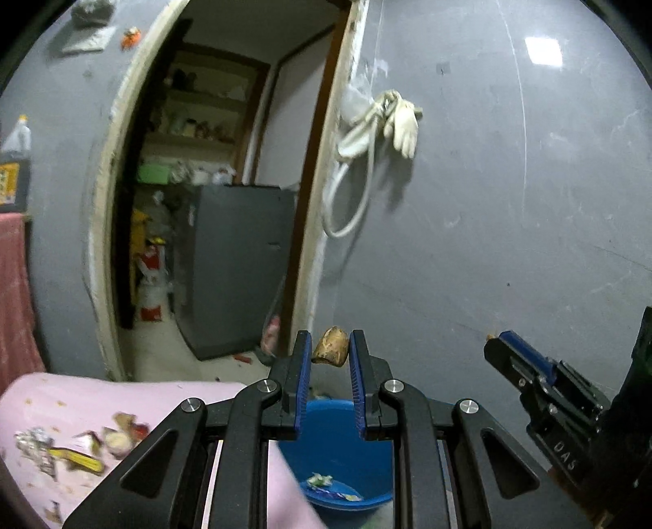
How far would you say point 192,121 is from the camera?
145.8 cm

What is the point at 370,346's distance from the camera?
0.862 meters

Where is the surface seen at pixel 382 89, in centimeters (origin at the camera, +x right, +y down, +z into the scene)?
(21.4, -72.7, 77.0)

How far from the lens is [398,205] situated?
0.764 metres

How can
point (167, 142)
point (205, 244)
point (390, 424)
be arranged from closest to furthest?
point (390, 424)
point (205, 244)
point (167, 142)

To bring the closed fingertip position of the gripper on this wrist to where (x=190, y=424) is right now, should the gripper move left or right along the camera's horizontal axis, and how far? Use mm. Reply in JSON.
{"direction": "left", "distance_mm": 42}

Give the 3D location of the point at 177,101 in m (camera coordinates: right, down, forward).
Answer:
(-1.148, -1.325, 1.310)

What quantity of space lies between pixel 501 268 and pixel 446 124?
46.0cm

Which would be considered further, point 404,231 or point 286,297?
point 286,297

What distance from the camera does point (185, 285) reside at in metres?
1.094

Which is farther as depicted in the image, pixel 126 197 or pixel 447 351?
pixel 126 197

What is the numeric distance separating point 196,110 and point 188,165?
0.471 metres

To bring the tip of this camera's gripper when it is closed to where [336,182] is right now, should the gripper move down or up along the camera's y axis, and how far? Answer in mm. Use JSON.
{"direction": "up", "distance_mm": 307}

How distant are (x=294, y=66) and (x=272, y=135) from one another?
58.6cm

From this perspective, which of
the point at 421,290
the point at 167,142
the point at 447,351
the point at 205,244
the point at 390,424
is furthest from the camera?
the point at 167,142

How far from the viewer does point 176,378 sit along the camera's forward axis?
0.926 meters

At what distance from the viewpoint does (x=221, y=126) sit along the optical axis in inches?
64.27

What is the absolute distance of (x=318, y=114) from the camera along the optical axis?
2.775 feet

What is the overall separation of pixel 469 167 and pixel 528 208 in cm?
20.5

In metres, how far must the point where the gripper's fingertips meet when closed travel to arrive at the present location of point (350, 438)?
0.488

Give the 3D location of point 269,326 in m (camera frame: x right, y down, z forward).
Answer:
(-0.302, 0.276, 1.261)

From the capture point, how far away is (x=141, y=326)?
3.997 ft

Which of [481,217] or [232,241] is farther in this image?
[232,241]

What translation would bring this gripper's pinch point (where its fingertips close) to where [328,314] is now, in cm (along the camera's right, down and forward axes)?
(0.5, 12.9, 87.0)

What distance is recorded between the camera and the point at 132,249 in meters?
1.172

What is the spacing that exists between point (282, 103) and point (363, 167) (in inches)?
44.90

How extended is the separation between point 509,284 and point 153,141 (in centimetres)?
216.1
